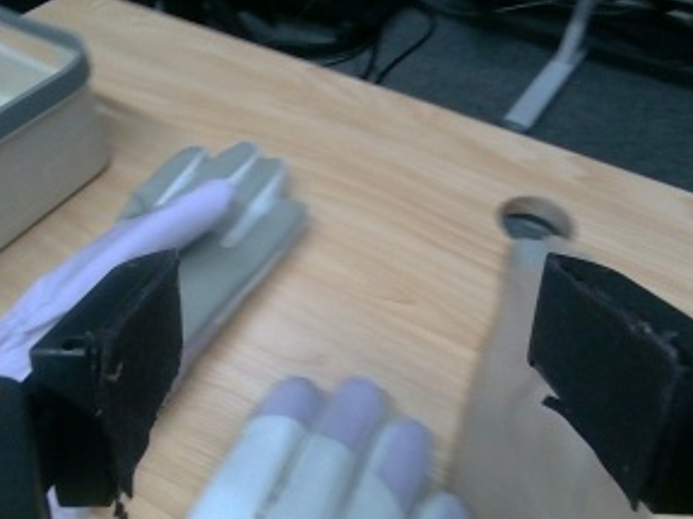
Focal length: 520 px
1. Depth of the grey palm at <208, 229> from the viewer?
around 28.6 cm
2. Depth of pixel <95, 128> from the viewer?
around 34.8 cm
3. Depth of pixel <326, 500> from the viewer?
around 20.5 cm
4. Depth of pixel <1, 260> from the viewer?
around 32.1 cm
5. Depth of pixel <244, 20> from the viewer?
around 160.3 cm
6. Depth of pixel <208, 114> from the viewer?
around 42.7 cm
